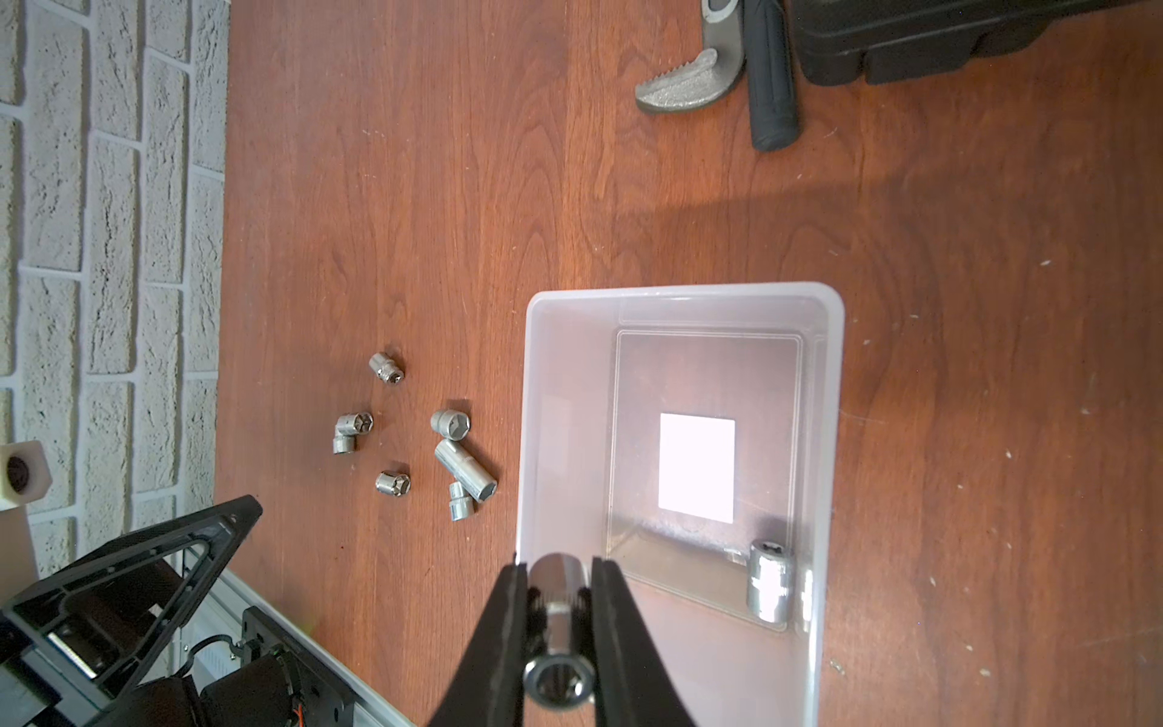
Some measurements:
open gripper how much for the white square (m)? Roughly is fine. Number only. -> 0.04
Depth reading at the white square (m)? Roughly is fine. Number only. -> 0.20
How far would I have to move to get from the long socket at pixel column 558, row 680 to the white square at pixel column 696, row 468 in a straight line (m)? Roughly is fine. Number only. -> 0.15
